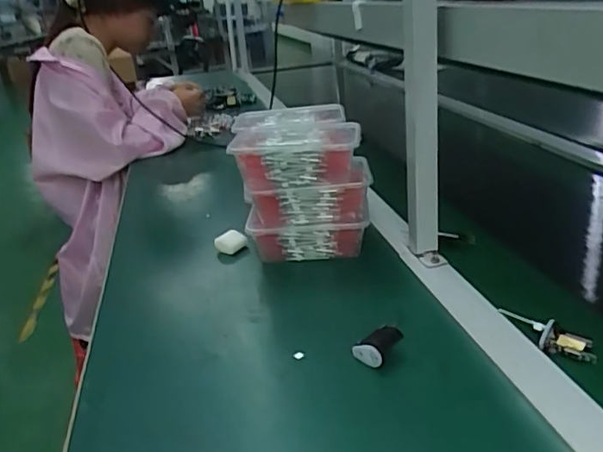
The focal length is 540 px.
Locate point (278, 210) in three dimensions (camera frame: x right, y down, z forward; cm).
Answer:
(-3.0, -2.1, 70.7)

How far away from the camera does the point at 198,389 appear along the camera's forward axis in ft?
1.77

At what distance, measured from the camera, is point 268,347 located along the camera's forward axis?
57.4 cm

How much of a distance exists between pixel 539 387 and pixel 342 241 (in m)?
0.30

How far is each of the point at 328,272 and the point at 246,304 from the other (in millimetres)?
127

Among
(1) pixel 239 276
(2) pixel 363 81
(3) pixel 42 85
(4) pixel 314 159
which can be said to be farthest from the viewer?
(2) pixel 363 81

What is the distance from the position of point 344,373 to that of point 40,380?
69.85 inches

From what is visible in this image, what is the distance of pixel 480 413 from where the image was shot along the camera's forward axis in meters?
0.47

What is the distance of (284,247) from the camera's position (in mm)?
724

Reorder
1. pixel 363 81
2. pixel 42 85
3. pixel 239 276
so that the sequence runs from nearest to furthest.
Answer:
1. pixel 239 276
2. pixel 42 85
3. pixel 363 81

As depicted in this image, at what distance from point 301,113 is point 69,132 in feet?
2.00

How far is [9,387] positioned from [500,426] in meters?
1.82

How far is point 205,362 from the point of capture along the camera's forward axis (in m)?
0.56

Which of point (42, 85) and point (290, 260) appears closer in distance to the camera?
point (290, 260)

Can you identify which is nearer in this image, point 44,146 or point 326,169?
point 326,169

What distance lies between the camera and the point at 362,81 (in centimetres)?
202.7

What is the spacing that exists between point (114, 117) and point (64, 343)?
1144 mm

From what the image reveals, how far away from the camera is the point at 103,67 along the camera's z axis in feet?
4.03

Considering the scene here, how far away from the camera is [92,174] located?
1.22 meters

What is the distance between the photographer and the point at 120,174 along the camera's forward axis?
4.093 ft

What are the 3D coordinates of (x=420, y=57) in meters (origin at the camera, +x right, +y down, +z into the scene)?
(0.155, -0.219, 0.704)

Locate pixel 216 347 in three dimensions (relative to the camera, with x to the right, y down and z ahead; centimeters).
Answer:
(-9.0, 12.8, 57.7)
